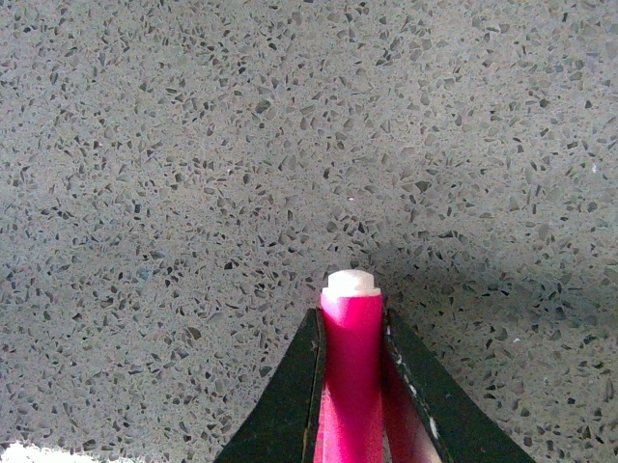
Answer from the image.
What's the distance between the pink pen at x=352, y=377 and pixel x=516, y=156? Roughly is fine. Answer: 3 in.
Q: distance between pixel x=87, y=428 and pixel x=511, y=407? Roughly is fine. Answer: 5 in.
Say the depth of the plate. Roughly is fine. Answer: Not found.
